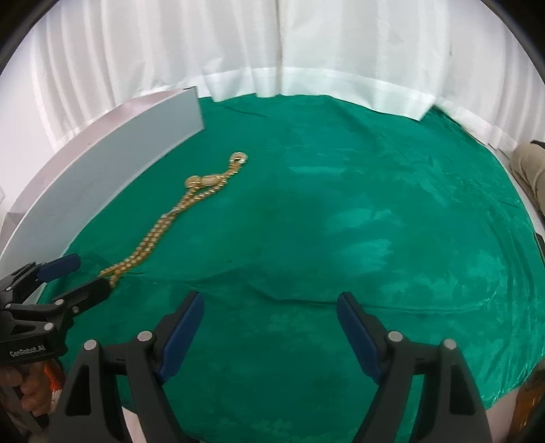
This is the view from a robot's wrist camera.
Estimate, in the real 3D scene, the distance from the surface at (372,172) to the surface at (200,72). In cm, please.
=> roughly 59.8 cm
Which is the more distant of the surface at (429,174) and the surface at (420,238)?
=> the surface at (429,174)
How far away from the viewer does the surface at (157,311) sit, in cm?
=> roughly 15.3 cm
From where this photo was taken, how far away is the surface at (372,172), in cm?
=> roughly 25.1 cm
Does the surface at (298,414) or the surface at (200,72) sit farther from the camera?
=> the surface at (200,72)
